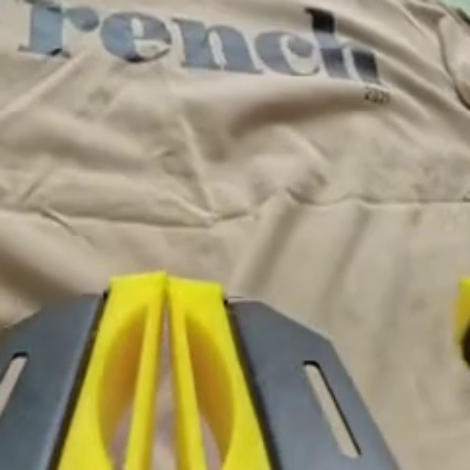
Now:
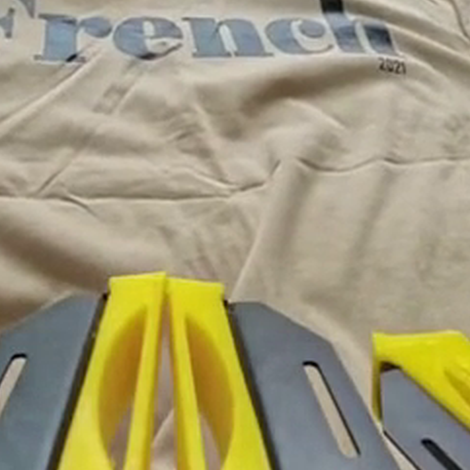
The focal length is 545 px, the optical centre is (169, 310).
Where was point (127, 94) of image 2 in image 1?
[113, 101]
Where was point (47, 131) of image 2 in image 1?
[29, 136]
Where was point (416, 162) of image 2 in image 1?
[390, 203]
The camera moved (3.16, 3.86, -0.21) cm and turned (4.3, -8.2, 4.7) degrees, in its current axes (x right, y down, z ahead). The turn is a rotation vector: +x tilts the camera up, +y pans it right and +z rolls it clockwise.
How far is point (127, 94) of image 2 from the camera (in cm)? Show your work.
In image 1: (113, 101)
Lens distortion: too large to triangulate
Depth by eye ≈ 35.9 cm
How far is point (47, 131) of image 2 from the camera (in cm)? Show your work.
In image 1: (29, 136)
Lens distortion: too large to triangulate
Depth by eye ≈ 33.5 cm
